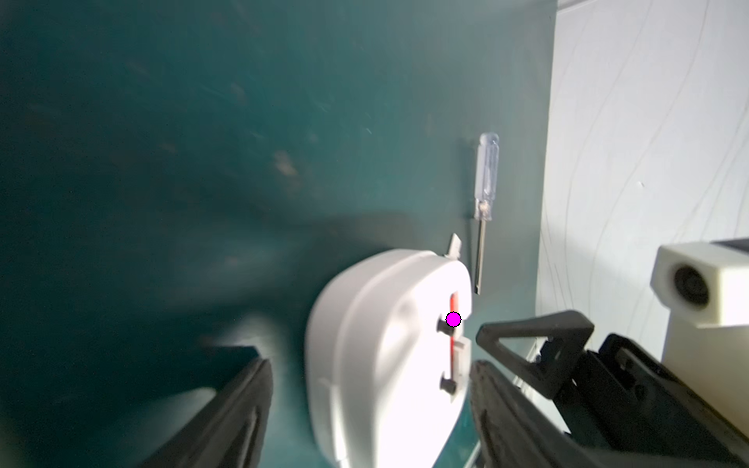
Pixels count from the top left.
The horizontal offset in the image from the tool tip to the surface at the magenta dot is 45 mm to the right.
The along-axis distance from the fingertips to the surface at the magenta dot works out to 46 mm.
